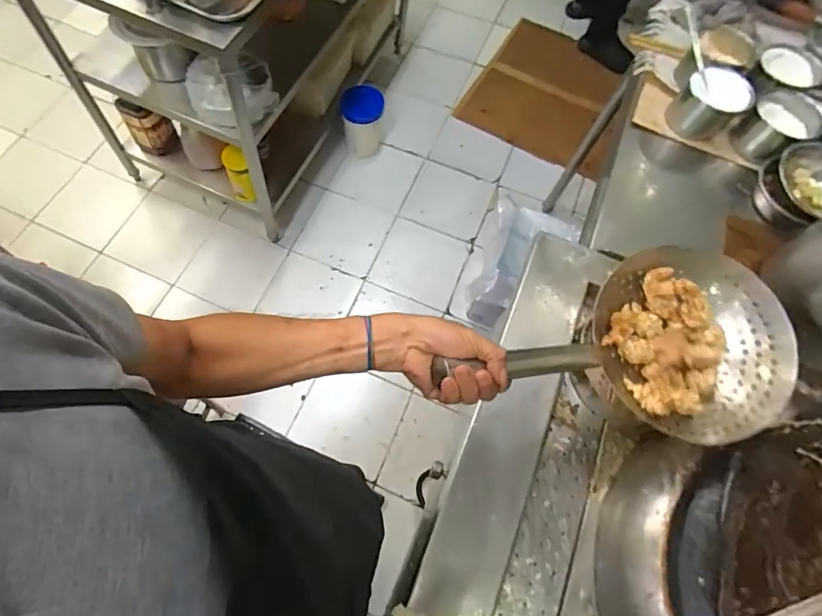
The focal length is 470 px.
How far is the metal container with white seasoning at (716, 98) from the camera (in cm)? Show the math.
Edges: (670, 129), (743, 75)
Real size ≈ 17.5 cm
Size in the image = √((743 − 670)² + (129 − 75)²) = 91 px
Depth = focal length × real size ÷ size in the image = 470 × 17.5 ÷ 91 = 90.4 cm
